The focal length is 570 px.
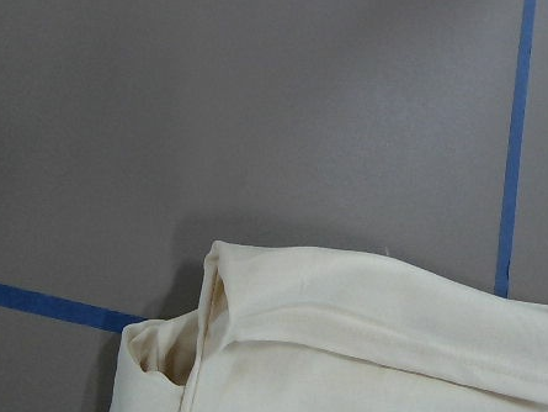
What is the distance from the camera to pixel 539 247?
1.212 feet

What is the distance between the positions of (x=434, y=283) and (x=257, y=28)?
0.598 feet

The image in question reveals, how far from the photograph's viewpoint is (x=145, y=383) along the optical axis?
0.28 m

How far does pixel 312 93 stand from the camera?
344 mm

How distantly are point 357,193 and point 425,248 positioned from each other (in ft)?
0.18

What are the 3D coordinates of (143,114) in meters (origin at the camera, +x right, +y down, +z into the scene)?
(-0.072, -0.051, 0.314)

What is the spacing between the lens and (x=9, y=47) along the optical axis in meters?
0.30

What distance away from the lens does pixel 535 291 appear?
36.3 centimetres

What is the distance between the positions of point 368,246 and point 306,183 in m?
0.05

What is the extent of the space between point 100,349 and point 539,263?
0.27 meters

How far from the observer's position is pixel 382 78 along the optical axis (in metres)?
0.36

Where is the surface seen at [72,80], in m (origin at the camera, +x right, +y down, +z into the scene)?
(-0.108, -0.067, 0.306)

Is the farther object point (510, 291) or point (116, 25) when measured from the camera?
point (510, 291)

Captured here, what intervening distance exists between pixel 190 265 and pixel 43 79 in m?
0.13

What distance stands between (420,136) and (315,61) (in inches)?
3.20

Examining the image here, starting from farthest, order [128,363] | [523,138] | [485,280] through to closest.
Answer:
1. [523,138]
2. [485,280]
3. [128,363]

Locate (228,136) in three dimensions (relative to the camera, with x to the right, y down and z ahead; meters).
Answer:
(-0.026, -0.040, 0.325)

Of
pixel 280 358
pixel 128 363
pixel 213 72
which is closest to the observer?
pixel 128 363

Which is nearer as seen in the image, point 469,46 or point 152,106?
point 152,106

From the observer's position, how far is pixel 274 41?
1.126ft

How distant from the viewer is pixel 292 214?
327 millimetres

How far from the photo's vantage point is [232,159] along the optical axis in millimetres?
323

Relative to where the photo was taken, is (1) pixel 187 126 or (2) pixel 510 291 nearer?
(1) pixel 187 126
